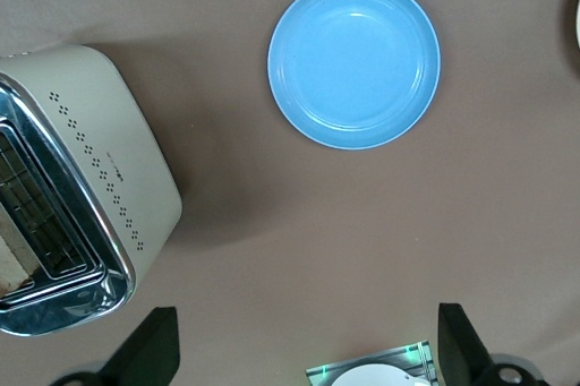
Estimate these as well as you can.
Q: Quick one: is the gripper right or left of the toaster in the frame?
A: right
Q: Regarding the picture, is the toaster down or up from the blue plate at pixel column 354, row 60?
A: down
Q: left or right: the blue plate at pixel column 354, row 60 position relative to gripper in the image?
A: right
Q: Would a 11 cm forward shift leave the gripper's fingertips beyond the toaster? Yes or no?
A: no
